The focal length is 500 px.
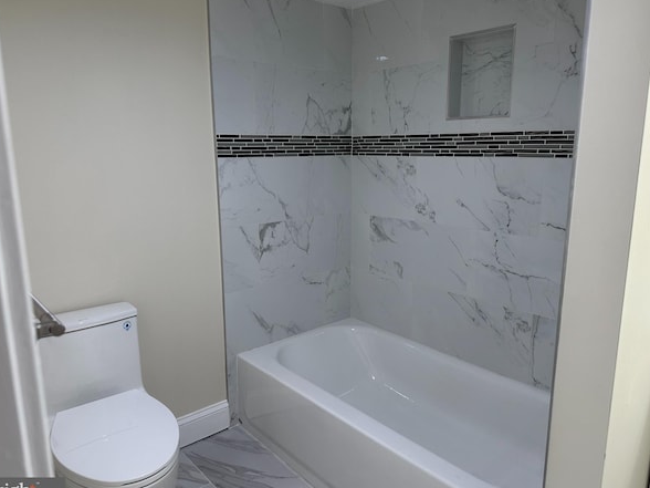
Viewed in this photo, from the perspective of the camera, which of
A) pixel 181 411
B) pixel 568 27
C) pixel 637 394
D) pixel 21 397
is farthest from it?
pixel 181 411

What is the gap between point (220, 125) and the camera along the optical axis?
2494 millimetres

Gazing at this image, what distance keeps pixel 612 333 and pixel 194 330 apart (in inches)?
79.5

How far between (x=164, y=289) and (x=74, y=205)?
0.57 m

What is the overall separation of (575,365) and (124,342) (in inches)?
71.6

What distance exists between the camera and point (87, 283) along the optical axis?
7.29ft

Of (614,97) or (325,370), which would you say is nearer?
(614,97)

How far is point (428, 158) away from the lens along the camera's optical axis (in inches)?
104

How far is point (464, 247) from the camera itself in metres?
2.55

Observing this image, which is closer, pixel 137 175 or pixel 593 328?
pixel 593 328

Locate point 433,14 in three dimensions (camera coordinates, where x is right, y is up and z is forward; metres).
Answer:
(0.55, 1.16, 2.50)

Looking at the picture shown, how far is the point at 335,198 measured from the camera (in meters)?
3.05

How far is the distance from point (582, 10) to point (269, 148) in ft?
5.17

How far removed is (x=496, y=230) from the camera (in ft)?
7.86

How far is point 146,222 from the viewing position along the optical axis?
2.34 m

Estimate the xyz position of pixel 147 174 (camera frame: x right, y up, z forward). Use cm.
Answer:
(-82, 32, 231)

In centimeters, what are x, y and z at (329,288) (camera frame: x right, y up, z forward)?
(3, -28, 314)

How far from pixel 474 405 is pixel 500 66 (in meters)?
1.69

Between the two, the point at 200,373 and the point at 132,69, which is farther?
the point at 200,373

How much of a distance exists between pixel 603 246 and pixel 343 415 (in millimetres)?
1403

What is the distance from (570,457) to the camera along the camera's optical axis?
120 centimetres

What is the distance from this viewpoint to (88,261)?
2.21 meters

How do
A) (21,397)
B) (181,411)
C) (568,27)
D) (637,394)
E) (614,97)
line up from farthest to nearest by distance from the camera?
(181,411)
(568,27)
(637,394)
(614,97)
(21,397)
